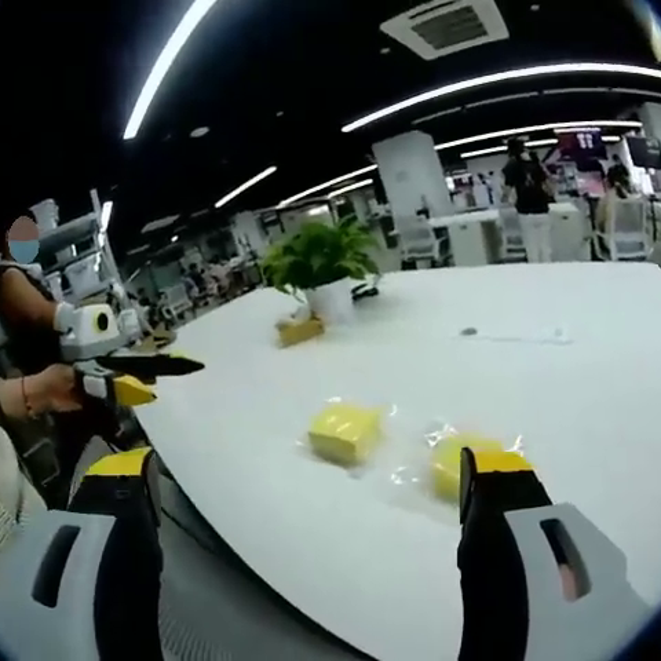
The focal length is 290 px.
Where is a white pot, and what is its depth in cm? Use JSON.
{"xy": [331, 303], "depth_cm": 86.3}
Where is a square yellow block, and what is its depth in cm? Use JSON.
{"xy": [343, 433], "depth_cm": 36.7}
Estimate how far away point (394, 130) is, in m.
4.56
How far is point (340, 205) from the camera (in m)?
5.44
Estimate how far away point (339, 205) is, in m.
5.44
